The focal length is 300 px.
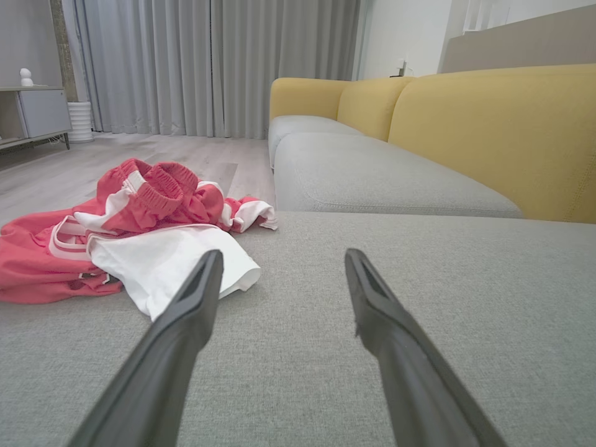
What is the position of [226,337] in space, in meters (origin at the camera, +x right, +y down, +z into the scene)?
(-0.055, 0.088, 0.227)

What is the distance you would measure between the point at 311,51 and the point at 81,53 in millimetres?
2555

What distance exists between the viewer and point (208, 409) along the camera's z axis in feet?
0.585

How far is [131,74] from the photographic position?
3.365m

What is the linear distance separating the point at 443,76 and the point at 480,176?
608 mm

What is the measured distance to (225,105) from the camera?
11.833 ft

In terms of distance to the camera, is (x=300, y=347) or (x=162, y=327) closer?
(x=162, y=327)

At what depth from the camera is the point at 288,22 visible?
3350 mm

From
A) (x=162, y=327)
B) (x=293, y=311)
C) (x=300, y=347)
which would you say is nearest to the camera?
(x=162, y=327)

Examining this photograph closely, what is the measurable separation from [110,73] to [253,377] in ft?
13.723

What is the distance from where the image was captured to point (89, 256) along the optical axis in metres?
0.255

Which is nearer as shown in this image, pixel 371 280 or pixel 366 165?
pixel 371 280

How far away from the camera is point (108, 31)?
125.31 inches

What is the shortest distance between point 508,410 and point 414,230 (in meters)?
0.267

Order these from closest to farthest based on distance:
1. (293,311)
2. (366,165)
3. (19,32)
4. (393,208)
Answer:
(293,311) < (393,208) < (366,165) < (19,32)

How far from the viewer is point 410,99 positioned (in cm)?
150.4

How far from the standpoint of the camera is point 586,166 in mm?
671

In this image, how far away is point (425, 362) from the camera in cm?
6.3

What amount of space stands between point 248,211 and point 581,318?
14.21 inches

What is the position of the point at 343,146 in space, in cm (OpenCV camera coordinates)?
(17.0, -29.2, 117.4)

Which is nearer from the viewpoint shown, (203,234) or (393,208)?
(203,234)

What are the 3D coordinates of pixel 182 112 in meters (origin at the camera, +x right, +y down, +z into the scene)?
(-1.378, -1.329, 3.574)

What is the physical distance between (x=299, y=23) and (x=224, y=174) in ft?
7.482
